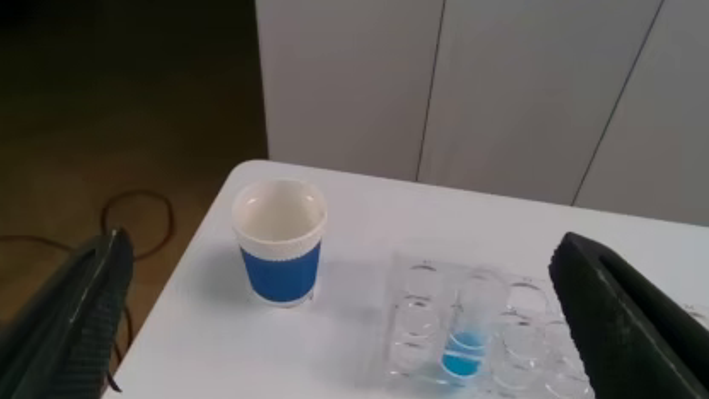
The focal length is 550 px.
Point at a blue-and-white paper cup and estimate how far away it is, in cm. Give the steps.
Location: (278, 208)
Edges: (279, 179), (279, 306)
Span in pixels = 306 - 179 = 127 px
Real span ≈ 10.8 cm
Depth = focal length · real span / span in pixels = 550 · 10.8 / 127 = 46.8 cm
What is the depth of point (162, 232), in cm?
166.7
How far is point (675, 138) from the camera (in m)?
1.09
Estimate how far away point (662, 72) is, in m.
1.06
